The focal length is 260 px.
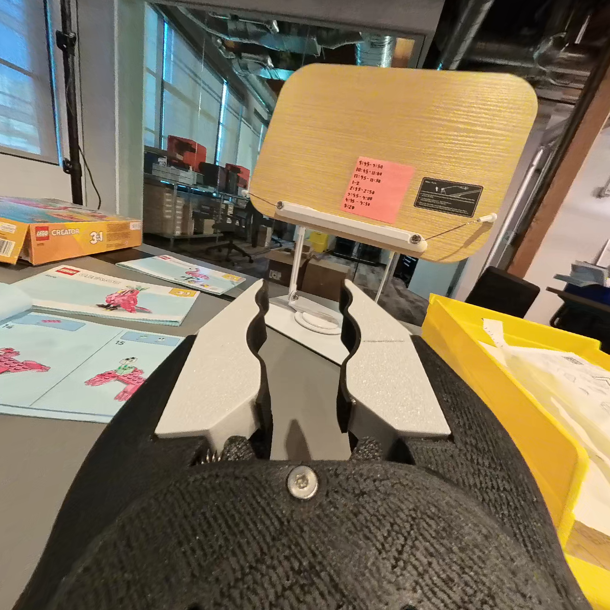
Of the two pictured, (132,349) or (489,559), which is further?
(132,349)

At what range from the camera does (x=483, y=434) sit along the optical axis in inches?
2.44

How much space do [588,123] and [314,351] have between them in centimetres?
307.8

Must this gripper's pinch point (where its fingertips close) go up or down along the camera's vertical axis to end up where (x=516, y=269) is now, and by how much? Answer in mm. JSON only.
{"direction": "up", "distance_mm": 310}

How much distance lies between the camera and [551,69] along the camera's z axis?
2.156m

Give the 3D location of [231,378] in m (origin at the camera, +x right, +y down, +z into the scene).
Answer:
(-0.022, 0.022, 0.077)

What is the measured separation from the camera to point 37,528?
0.120m

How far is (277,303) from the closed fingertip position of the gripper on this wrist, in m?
0.311

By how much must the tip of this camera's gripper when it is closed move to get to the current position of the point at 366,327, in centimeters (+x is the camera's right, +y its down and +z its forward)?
(2.4, 2.2, -5.6)

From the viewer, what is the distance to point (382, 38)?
2800 millimetres

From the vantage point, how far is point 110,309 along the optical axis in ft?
1.021

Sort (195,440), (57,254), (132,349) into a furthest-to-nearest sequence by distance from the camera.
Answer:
(57,254)
(132,349)
(195,440)

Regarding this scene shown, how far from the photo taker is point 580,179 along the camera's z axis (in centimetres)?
348.9

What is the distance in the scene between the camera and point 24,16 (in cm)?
217.5

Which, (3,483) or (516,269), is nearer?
(3,483)

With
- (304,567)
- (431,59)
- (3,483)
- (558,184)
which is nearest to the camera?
(304,567)

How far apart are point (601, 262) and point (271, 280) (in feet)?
14.906

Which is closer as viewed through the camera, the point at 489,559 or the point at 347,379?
the point at 489,559

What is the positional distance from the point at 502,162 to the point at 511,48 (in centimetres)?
344.5

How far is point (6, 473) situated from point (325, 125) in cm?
46.3

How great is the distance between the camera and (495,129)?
307mm

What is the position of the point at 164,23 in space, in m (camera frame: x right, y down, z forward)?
(-1.837, -3.677, 3.337)

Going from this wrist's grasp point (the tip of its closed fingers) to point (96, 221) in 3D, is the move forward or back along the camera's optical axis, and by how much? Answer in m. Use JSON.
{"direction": "forward", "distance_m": 0.311}

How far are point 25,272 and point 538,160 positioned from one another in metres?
5.021

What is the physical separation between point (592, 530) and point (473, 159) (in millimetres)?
350

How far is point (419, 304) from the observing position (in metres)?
3.850

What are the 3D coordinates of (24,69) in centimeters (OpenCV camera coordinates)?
(-247.3, -208.0, 226.0)
